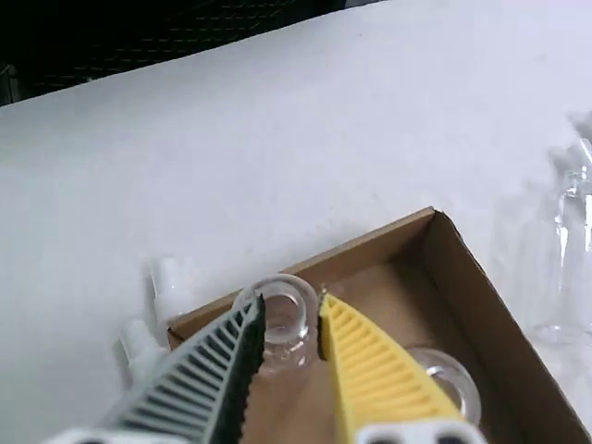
From the camera's point of view, is the surface at 190,410 more than 6 inches away? Answer yes or no. Answer: No.
Can you tell how far the surface at 145,210 is from the camera? Answer in a sentence. Answer: From the viewpoint of this photo, the surface at 145,210 is 10.3 inches away.
What's the range from the camera to the surface at 473,14? Answer in a sentence. Answer: In camera coordinates, the surface at 473,14 has a depth of 12.5 inches.
distance the surface at 473,14 and the surface at 145,210
Answer in a sentence. Answer: The straight-line distance between the surface at 473,14 and the surface at 145,210 is 10.9 inches.
Measure the straight-line distance from the surface at 565,242 to the surface at 190,410. Answer in a sentence. Answer: The direct distance between the surface at 565,242 and the surface at 190,410 works out to 10.4 inches.
